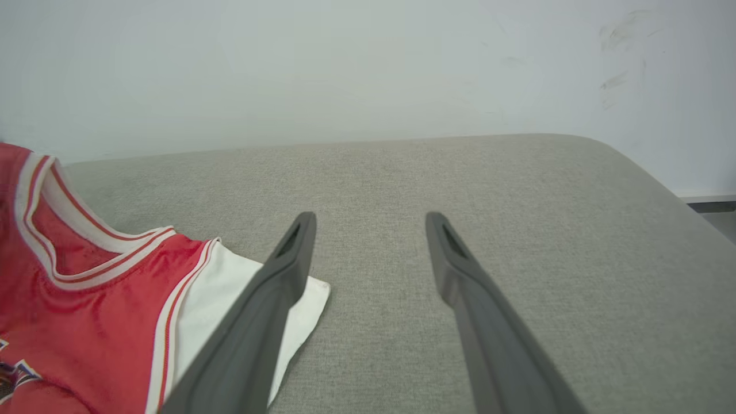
(1) Which has the larger depth value, the spot at (579, 183) or the spot at (195, 116)?
Solution: The spot at (195, 116).
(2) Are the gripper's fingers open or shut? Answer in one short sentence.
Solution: The gripper's fingers are open.
(3) Give me the depth of the spot at (591, 198).
Solution: Approx. 29.6 centimetres.
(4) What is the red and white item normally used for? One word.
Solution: Wearing
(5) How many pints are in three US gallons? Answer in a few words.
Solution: 24 US pints
(6) Where along the depth axis is the garment at (86, 310), counting from the camera?
Solution: Approx. 22.0 centimetres.
(7) Find which of the spot at (146, 200) and the spot at (277, 335) lies farther from the camera.
Solution: The spot at (146, 200).
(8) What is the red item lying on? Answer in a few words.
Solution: On a flat grey surface
